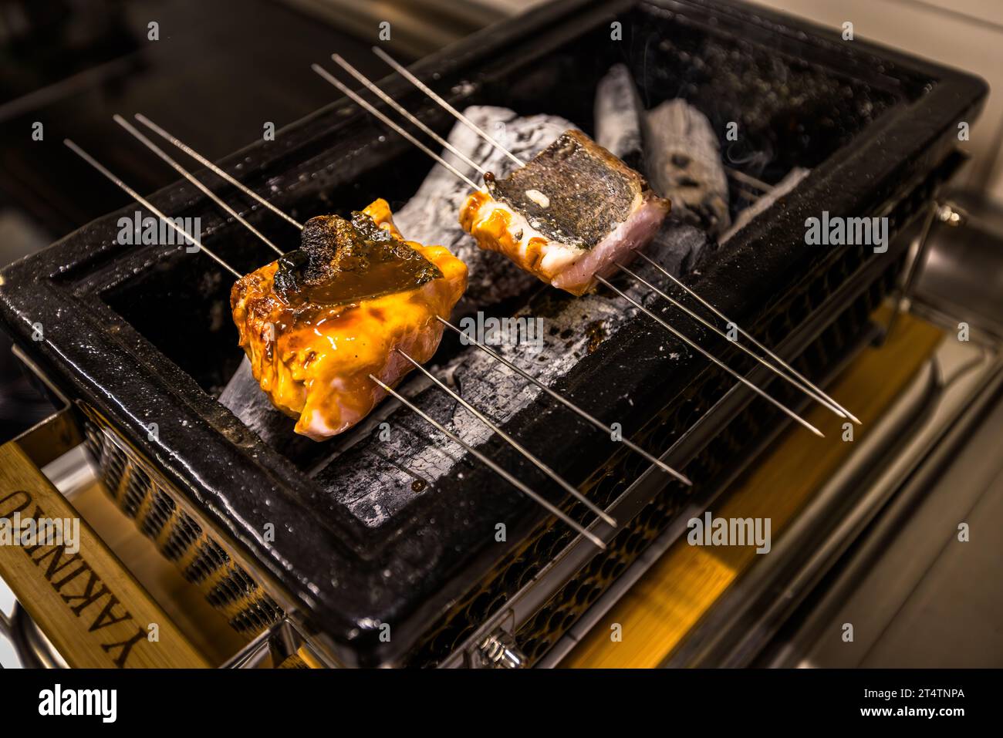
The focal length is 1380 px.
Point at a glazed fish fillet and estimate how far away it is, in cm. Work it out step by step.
Pixel: (344, 316)
Edges: (264, 390), (438, 246)
Size in pixels = √((438 − 264)² + (390 − 246)²) = 226 px
Physical size ≈ 9.8 cm
Distance from the camera = focal length × physical size ÷ size in pixels = 1380 × 9.8 ÷ 226 = 59.8 cm
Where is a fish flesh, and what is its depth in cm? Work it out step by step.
Pixel: (565, 213)
Edges: (461, 220), (668, 206)
Size in pixels = √((668 − 461)² + (220 − 206)²) = 207 px
Physical size ≈ 9.7 cm
Distance from the camera = focal length × physical size ÷ size in pixels = 1380 × 9.7 ÷ 207 = 64.7 cm
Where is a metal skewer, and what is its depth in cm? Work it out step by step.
Pixel: (572, 406)
Edges: (435, 316), (690, 484)
Size in pixels = √((690 − 435)² + (484 − 316)²) = 305 px
Physical size ≈ 12.5 cm
Distance from the camera = focal length × physical size ÷ size in pixels = 1380 × 12.5 ÷ 305 = 56.6 cm
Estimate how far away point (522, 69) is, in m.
0.758
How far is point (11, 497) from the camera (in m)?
0.609
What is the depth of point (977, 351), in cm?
84.1
